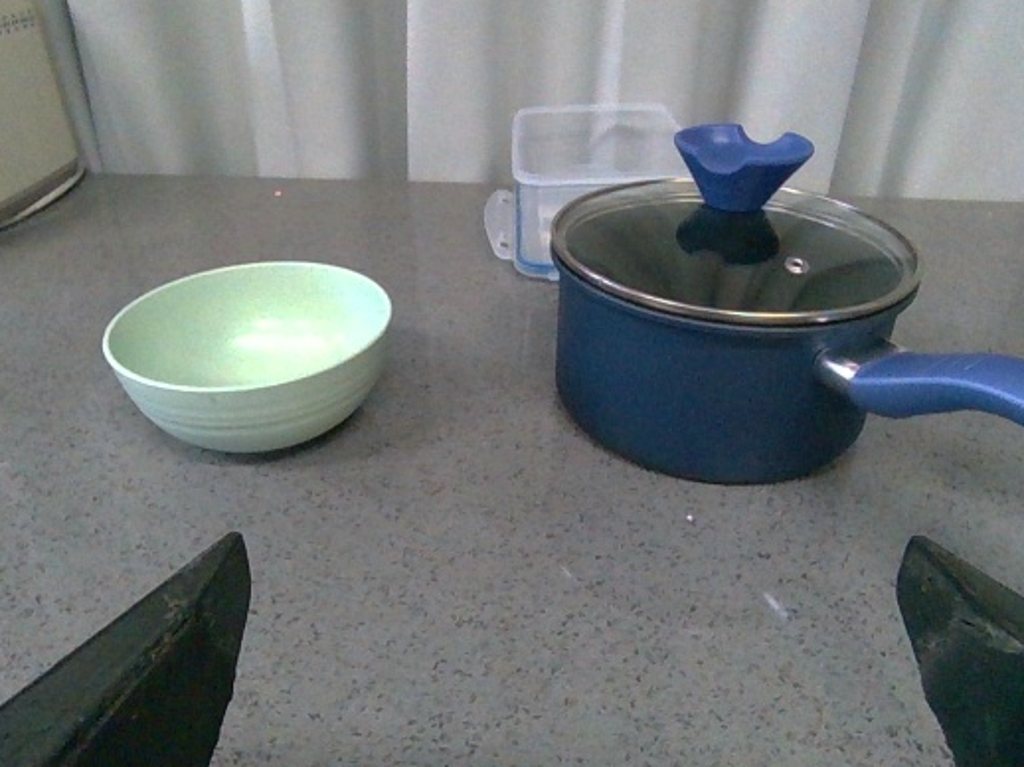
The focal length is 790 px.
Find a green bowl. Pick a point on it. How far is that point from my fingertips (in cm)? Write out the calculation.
Where the fingertips would meet: pixel (556, 556), depth: about 10.0 cm
Green bowl: pixel (252, 350), depth: about 42.7 cm
Ahead = object depth - fingertip depth = 42.7 - 10.0 = 32.7 cm
Right of the fingertips: about -14.0 cm
Down from the fingertips: about -3.8 cm
Distance = sqrt(ahead^2 + right^2 + down^2) = sqrt(32.7^2 + (-14.0)^2 + (-3.8)^2) = 35.8 cm
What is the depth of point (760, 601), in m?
0.29
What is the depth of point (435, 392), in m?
0.42
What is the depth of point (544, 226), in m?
0.53
